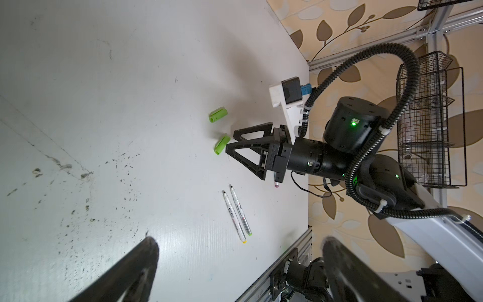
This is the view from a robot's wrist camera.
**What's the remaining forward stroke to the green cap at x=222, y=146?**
22.2 centimeters more.

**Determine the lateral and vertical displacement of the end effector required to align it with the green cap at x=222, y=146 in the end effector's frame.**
You'd move 3.5 centimeters to the left and 4.8 centimeters down.

